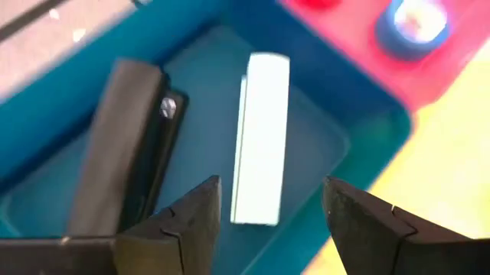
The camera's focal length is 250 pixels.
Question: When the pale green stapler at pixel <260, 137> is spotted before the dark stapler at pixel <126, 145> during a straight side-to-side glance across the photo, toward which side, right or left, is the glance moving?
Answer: left

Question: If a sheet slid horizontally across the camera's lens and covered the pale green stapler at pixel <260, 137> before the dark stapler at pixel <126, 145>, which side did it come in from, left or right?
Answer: right

